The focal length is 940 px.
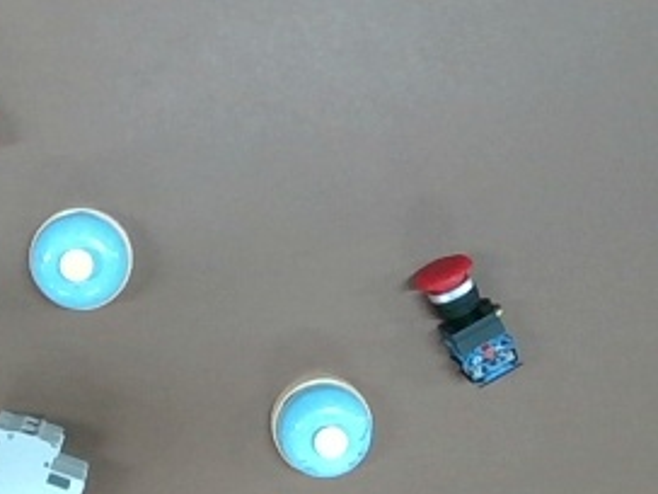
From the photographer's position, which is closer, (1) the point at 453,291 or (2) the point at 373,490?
(1) the point at 453,291

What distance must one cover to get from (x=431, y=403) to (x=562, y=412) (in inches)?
3.47

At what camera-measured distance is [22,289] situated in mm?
575

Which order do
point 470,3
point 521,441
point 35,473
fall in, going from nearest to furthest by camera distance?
point 35,473
point 470,3
point 521,441

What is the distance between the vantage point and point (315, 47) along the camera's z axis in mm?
589

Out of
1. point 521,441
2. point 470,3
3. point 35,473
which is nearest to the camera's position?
point 35,473

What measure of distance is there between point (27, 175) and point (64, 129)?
0.04 metres

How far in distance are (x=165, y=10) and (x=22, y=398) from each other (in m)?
0.26

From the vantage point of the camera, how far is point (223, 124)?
0.58 metres

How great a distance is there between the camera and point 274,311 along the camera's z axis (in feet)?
1.99

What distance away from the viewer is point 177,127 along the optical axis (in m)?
0.58

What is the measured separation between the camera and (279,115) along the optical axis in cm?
59.0

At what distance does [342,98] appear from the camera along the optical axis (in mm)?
596

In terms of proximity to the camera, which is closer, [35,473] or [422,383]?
[35,473]

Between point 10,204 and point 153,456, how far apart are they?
18.7 cm

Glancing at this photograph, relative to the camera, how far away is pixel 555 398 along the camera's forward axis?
2.112ft

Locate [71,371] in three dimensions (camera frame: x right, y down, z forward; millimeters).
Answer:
(-165, 80, 586)

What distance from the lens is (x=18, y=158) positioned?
0.56 meters

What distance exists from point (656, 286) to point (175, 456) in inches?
13.16

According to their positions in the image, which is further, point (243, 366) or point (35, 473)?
point (243, 366)

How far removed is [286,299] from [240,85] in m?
0.14

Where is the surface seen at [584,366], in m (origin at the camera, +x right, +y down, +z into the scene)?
(0.165, 0.079, 0.645)

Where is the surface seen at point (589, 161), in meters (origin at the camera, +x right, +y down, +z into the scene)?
(0.165, -0.055, 0.628)
